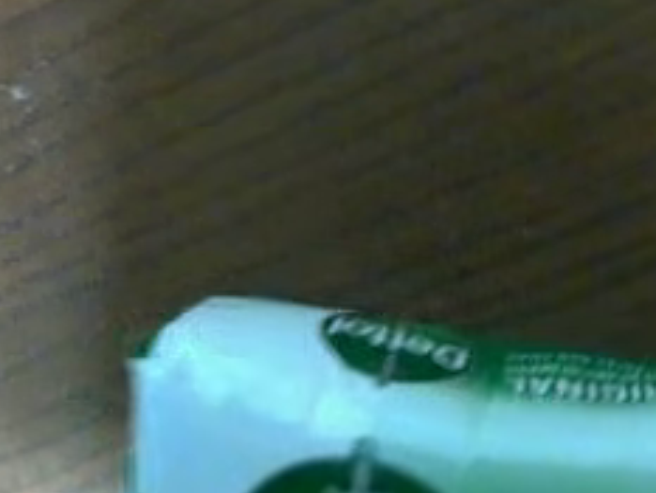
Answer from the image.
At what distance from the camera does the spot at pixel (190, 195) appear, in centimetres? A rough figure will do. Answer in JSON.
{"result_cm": 12}

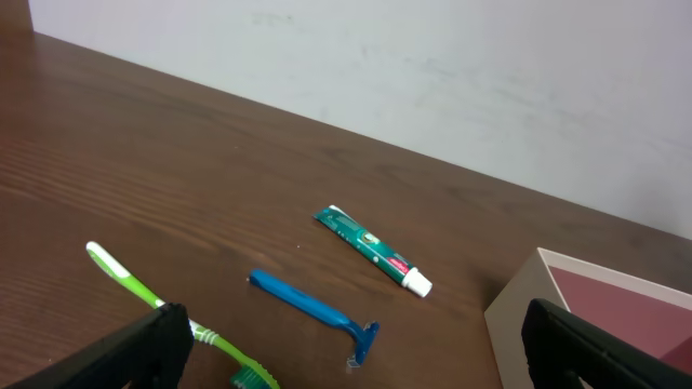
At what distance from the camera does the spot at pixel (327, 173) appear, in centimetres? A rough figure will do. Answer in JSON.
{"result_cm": 48}

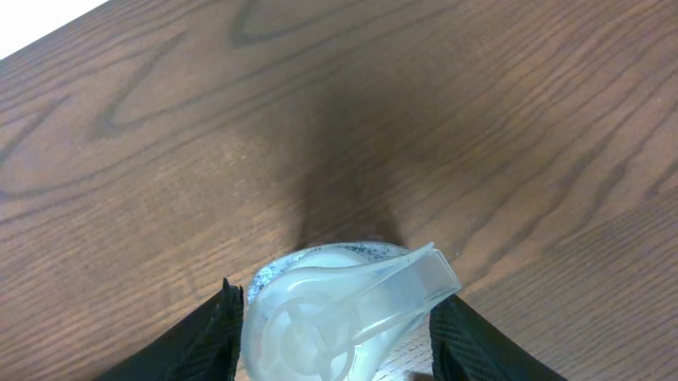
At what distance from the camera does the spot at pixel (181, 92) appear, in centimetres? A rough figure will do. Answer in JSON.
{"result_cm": 28}

